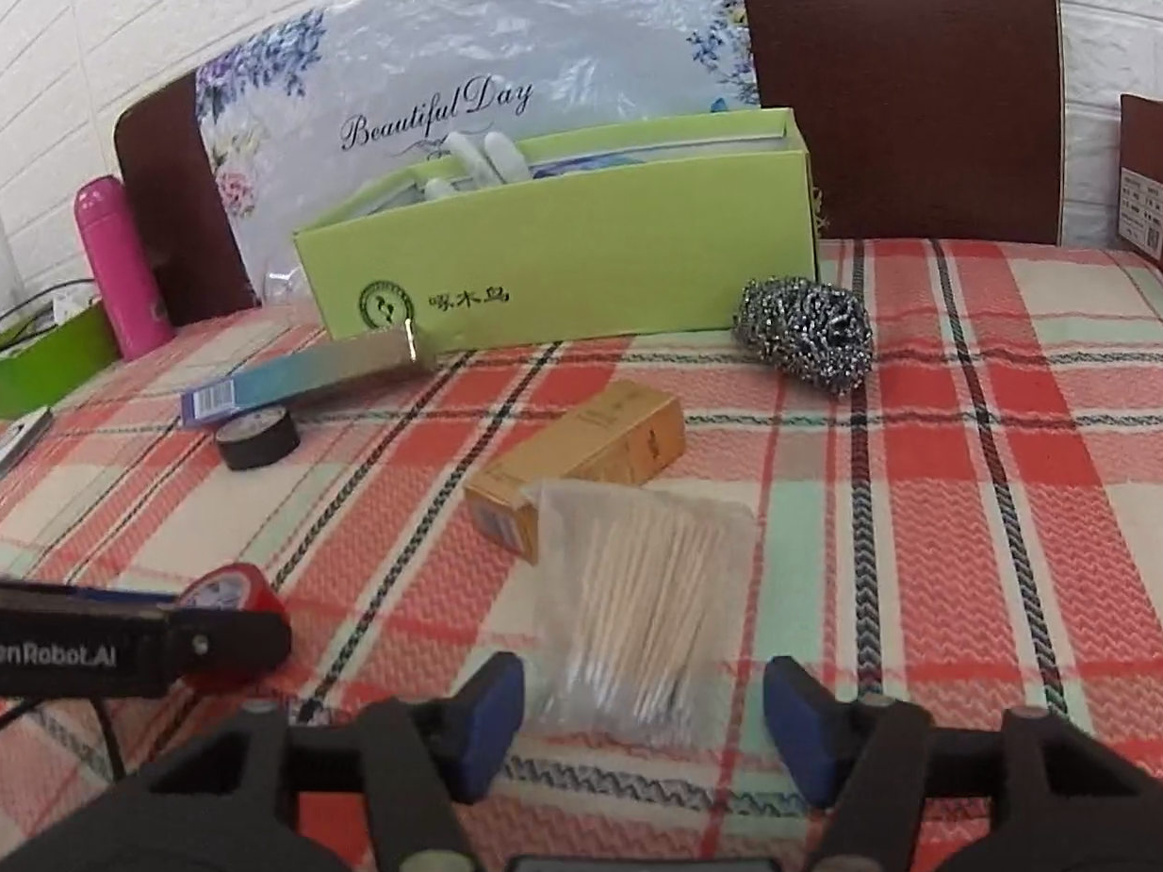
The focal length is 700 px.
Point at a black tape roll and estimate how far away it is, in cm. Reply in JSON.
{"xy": [259, 437], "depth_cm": 30.7}
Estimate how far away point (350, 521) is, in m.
0.259
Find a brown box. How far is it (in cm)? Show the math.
Pixel: (626, 434)
Edges: (483, 533), (674, 397)
Span in the image = sqrt((674 - 483)^2 + (533 - 397)^2) = 234 px
True span: about 8.3 cm
Distance from the camera = focal length * true span / span in the image = 700 * 8.3 / 234 = 24.8 cm
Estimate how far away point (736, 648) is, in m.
0.186
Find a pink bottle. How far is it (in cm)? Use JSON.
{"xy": [102, 212], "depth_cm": 48.9}
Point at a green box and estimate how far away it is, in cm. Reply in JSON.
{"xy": [647, 246], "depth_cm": 31.8}
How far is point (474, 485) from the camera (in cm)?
22.6
